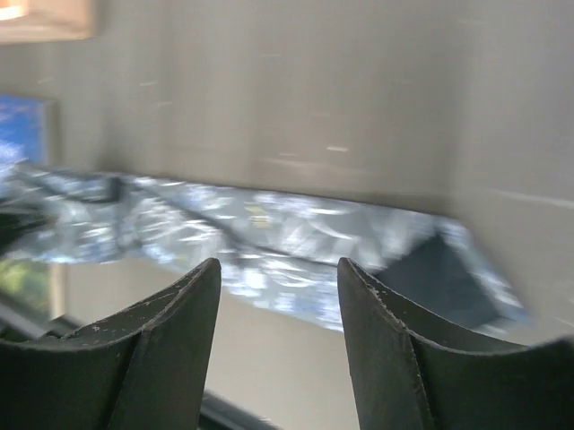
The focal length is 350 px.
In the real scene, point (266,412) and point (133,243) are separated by 0.159 meters, point to point.
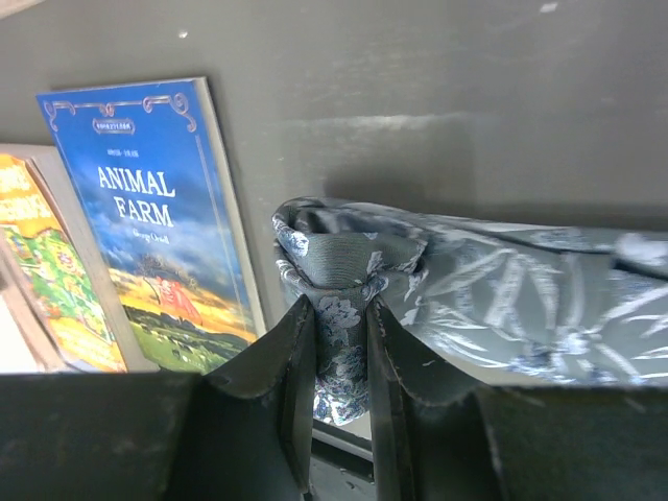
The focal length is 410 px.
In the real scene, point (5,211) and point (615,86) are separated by 0.400 meters, point to point.
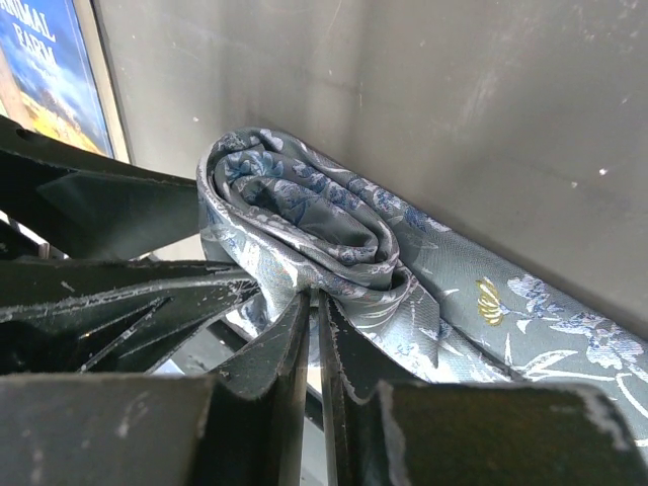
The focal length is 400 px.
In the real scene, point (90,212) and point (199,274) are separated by 0.058 meters, point to point.
